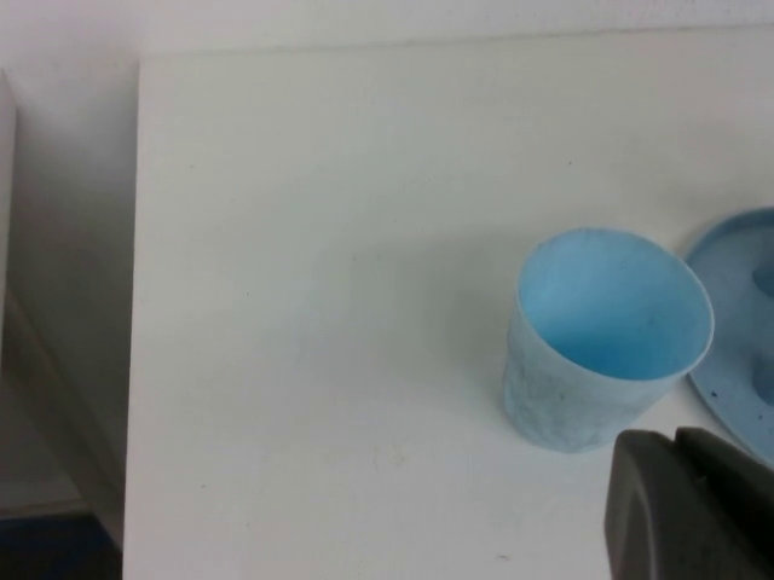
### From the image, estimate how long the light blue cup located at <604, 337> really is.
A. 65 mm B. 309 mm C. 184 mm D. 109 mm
D

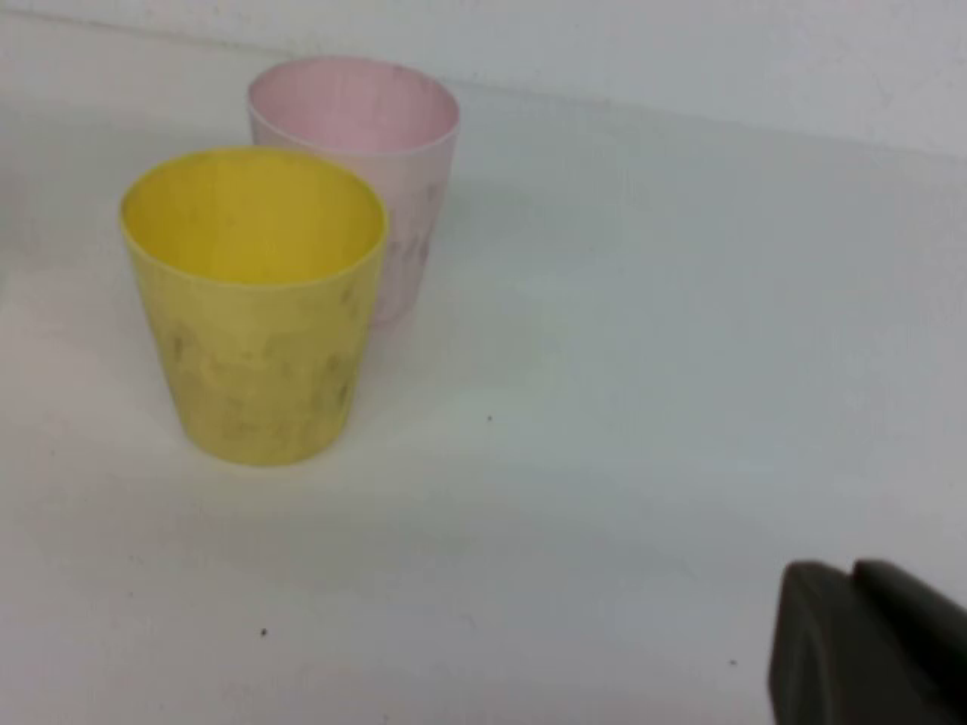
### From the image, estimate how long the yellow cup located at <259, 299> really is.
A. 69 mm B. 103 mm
B

